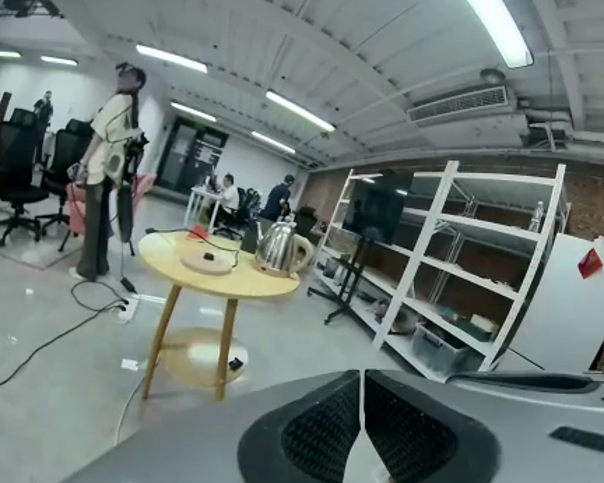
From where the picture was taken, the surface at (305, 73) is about 278.6 centimeters away.
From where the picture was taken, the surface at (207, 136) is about 609.5 centimeters away.
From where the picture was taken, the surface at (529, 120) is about 116.0 centimeters away.
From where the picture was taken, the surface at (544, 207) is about 103.9 centimeters away.
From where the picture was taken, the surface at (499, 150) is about 160.4 centimeters away.
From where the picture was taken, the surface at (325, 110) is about 372.2 centimeters away.
